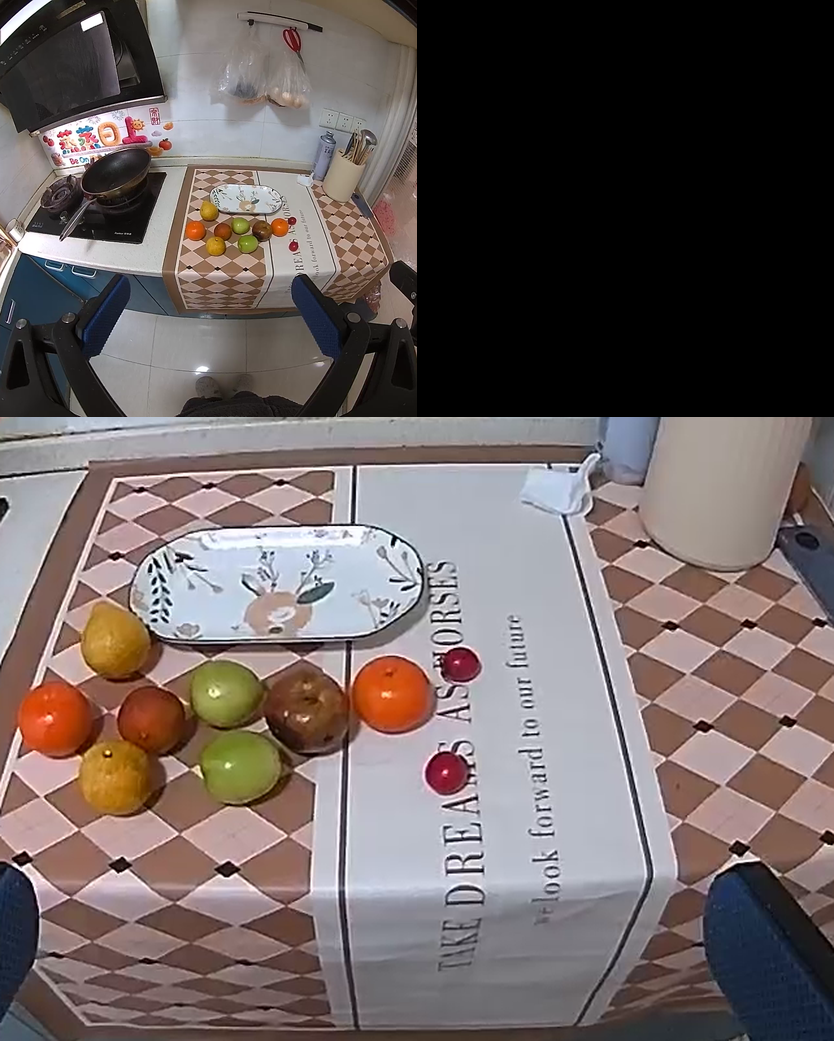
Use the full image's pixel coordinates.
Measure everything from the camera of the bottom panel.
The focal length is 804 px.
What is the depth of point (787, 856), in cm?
54.4
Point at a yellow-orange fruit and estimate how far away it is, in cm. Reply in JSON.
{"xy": [114, 777], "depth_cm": 57.3}
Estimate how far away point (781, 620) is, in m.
0.719
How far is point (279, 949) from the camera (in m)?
0.597
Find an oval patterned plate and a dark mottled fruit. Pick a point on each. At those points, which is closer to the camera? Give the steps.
Oval patterned plate: pixel (276, 593), depth ~ 75.7 cm
Dark mottled fruit: pixel (308, 711), depth ~ 60.7 cm
Compare the depths: 60.7 < 75.7
Closer: dark mottled fruit
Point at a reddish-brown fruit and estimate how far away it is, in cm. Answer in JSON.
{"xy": [153, 717], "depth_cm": 61.5}
